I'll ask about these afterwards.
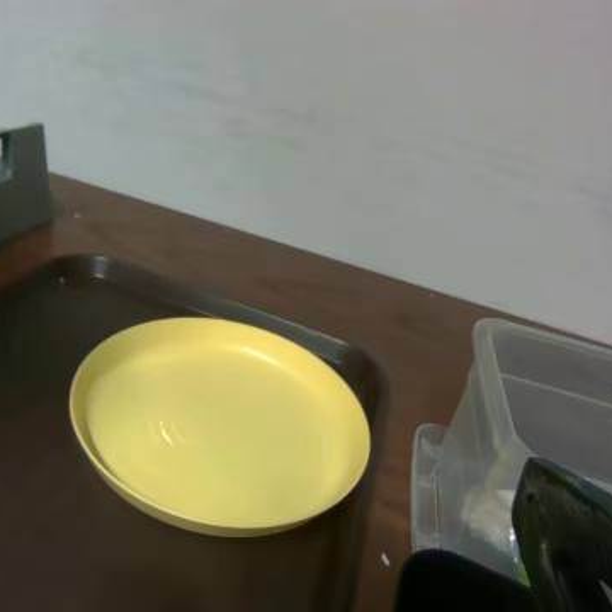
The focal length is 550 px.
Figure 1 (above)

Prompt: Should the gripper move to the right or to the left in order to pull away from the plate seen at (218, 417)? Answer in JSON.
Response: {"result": "right"}

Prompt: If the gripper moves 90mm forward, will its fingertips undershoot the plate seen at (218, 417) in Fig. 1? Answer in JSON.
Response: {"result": true}

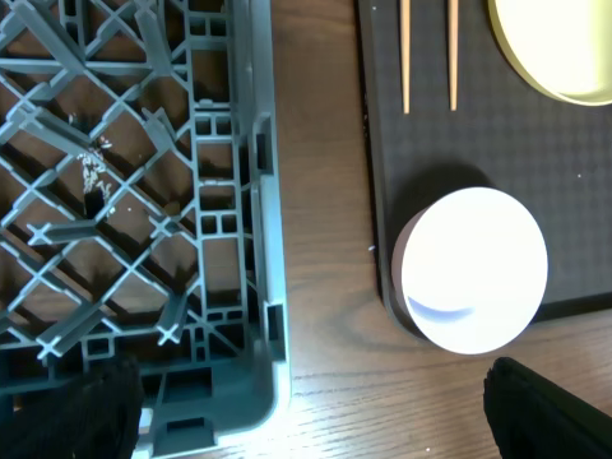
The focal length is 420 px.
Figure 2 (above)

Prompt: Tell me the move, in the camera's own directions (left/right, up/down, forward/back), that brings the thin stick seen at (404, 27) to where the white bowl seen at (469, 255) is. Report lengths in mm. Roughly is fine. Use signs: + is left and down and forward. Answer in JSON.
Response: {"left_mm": -57, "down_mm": 179, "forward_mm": 17}

